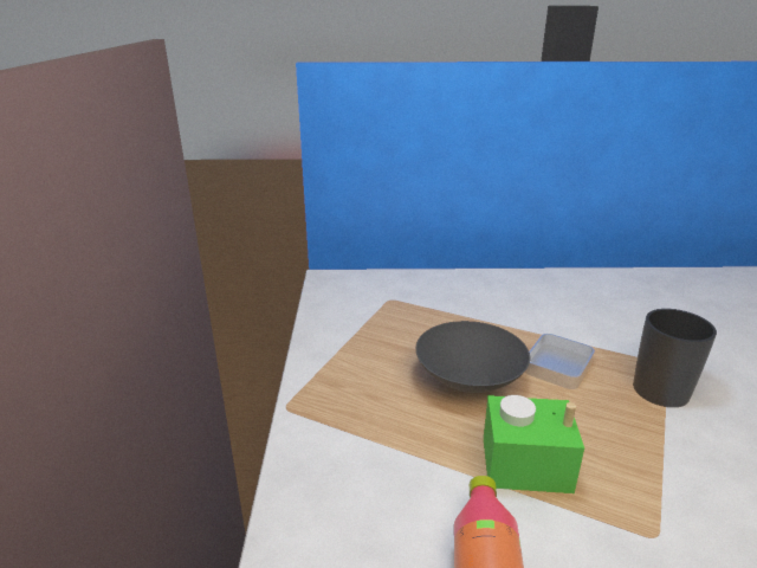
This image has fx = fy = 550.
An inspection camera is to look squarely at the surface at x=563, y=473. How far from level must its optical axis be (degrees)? 0
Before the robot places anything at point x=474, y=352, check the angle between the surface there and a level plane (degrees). 41
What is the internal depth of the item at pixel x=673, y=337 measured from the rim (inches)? 4
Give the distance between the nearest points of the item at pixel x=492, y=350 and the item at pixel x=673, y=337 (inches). 6
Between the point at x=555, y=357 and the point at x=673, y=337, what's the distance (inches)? 8
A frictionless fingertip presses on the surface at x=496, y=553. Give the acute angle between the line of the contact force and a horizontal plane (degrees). 84
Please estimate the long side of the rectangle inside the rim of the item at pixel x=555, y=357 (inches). 4
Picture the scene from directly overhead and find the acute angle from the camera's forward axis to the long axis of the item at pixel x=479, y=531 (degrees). 6
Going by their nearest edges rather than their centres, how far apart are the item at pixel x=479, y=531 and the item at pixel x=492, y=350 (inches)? 6
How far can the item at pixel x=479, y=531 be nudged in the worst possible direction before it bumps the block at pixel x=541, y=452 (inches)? 1
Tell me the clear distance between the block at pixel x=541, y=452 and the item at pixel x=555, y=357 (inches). 5
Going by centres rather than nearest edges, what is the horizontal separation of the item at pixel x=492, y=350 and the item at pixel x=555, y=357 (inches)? 6
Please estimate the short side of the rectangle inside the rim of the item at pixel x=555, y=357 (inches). 3
